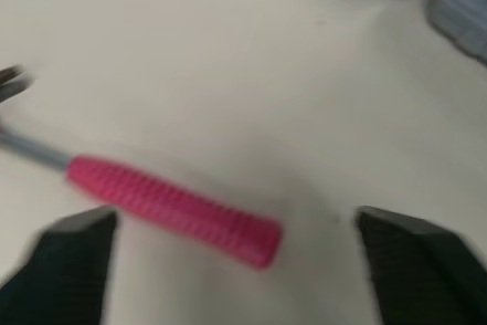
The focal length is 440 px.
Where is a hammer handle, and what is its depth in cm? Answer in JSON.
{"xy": [250, 238], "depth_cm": 18.1}
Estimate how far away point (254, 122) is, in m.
0.22
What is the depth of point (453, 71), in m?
0.23
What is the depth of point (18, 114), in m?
0.23
